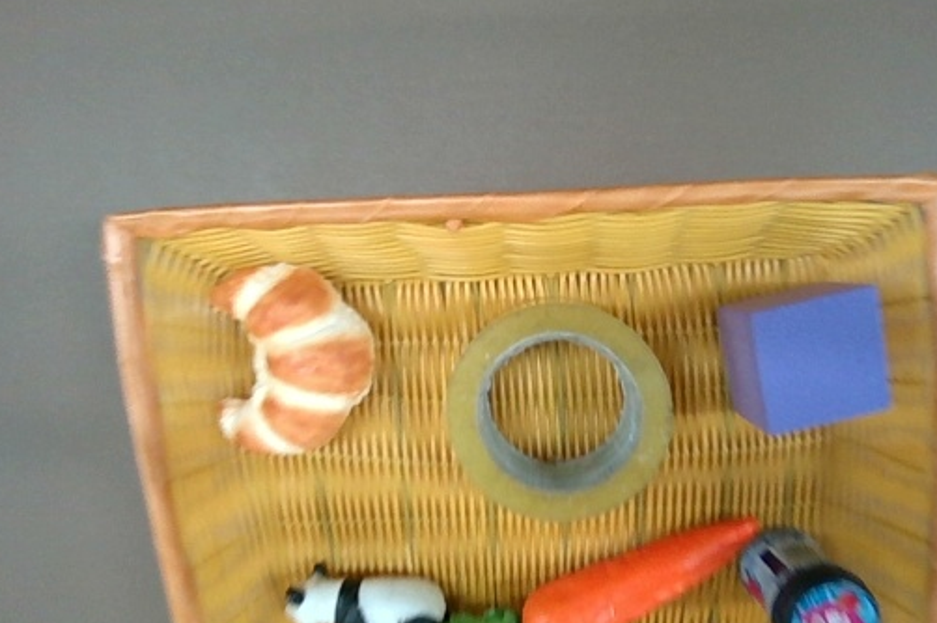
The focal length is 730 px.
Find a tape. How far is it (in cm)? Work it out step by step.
Position in the image: (592, 484)
Opposite edges: (461, 460), (658, 362)
Apparent size = √((658 - 461)² + (460 - 362)²) = 220 px
Actual size ≈ 10.9 cm
Depth = focal length · actual size / apparent size = 730 · 10.9 / 220 = 36.2 cm
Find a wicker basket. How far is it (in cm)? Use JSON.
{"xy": [432, 269], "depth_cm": 38.5}
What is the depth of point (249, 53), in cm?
37.5
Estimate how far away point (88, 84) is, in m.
0.378
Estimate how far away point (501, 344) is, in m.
0.351
